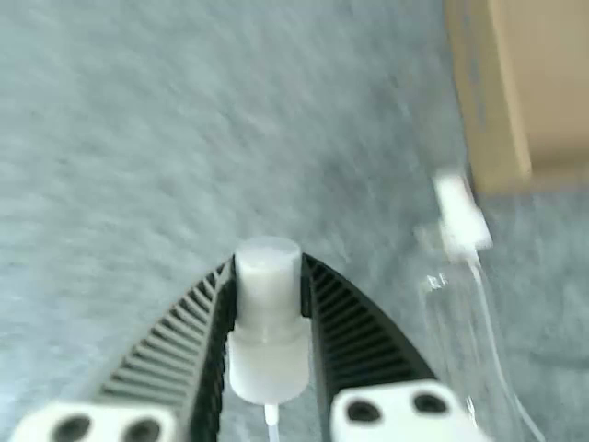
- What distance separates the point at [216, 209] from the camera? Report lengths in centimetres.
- 25.3 cm
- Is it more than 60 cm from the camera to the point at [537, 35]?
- no
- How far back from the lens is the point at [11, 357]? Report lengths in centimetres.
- 25.2 cm
